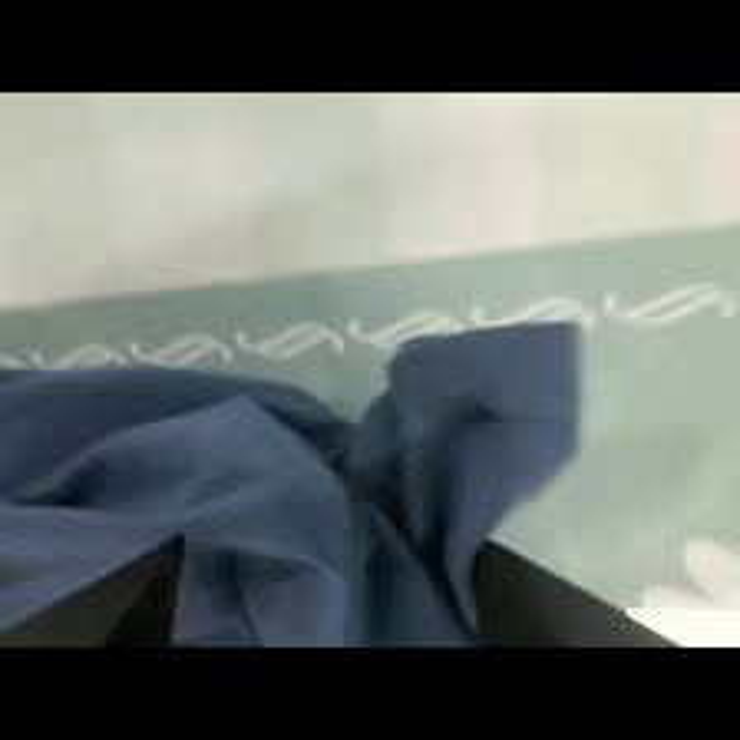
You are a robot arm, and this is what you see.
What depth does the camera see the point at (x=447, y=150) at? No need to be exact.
The depth of the point at (x=447, y=150) is 21 centimetres.
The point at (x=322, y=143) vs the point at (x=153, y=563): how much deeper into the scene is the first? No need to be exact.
Subtracting the depth of the point at (x=153, y=563) from that of the point at (x=322, y=143) gives 4 centimetres.
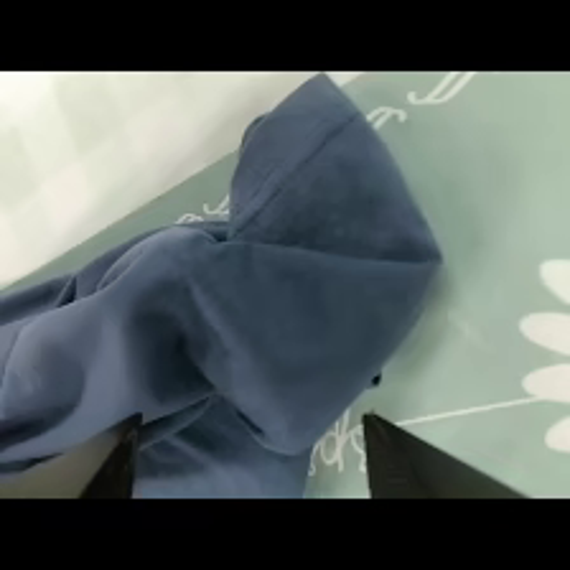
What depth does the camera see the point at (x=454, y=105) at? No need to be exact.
The depth of the point at (x=454, y=105) is 21 centimetres.
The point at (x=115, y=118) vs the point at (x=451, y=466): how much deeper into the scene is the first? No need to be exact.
Subtracting the depth of the point at (x=451, y=466) from that of the point at (x=115, y=118) gives 16 centimetres.
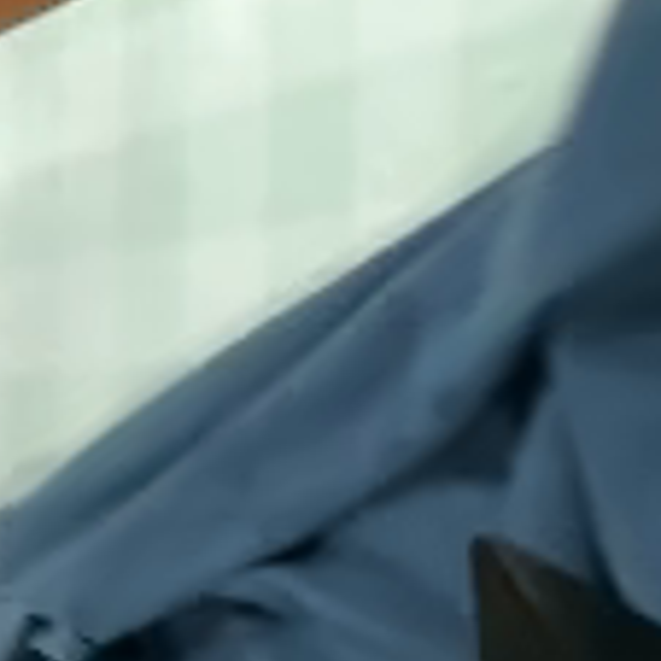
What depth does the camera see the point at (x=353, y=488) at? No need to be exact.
The depth of the point at (x=353, y=488) is 37 centimetres.
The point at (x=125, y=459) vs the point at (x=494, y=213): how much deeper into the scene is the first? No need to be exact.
Subtracting the depth of the point at (x=494, y=213) from that of the point at (x=125, y=459) gives 9 centimetres.
